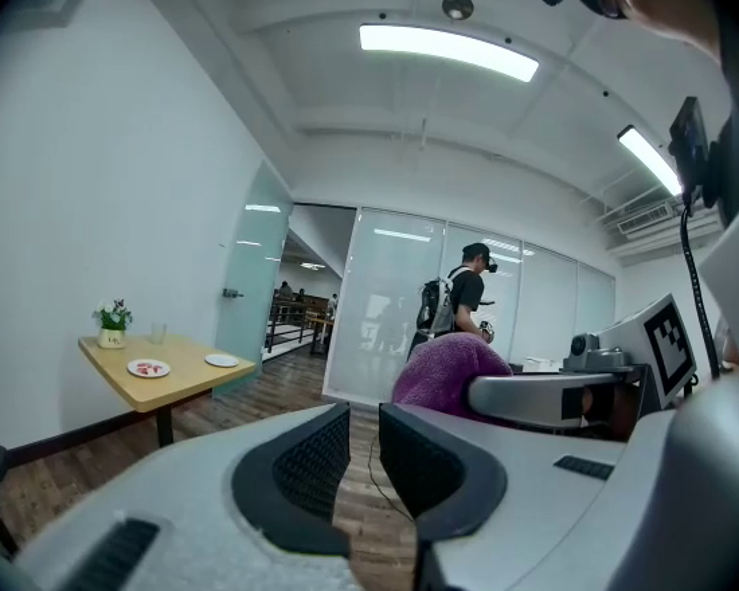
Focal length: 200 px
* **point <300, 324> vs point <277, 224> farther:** Point <300, 324>.
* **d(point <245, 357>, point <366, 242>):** 196cm.
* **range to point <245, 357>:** 200cm.
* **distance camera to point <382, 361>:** 229cm.
